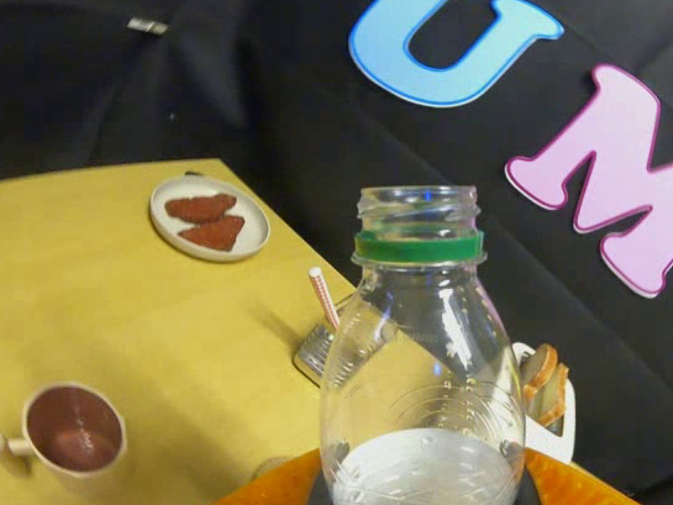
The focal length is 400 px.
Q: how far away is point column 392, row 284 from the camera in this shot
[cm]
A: 9.3
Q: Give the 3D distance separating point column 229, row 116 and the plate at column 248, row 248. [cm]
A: 39.5
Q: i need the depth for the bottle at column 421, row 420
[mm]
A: 84
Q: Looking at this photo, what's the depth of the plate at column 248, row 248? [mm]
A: 647
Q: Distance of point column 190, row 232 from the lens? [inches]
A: 23.9
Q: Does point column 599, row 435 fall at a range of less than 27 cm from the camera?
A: no
